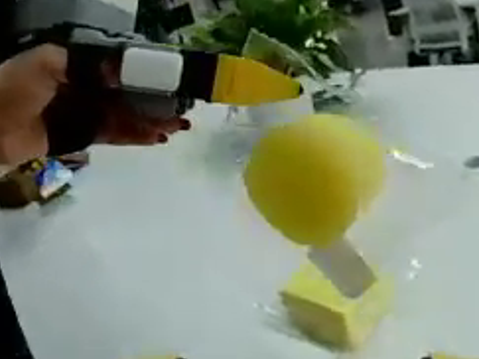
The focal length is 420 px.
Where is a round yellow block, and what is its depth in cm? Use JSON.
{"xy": [314, 174], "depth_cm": 22.8}
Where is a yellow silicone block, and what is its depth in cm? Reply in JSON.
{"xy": [336, 322], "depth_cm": 33.7}
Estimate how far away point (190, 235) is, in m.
0.619
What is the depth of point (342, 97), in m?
1.035
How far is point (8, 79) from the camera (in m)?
0.192
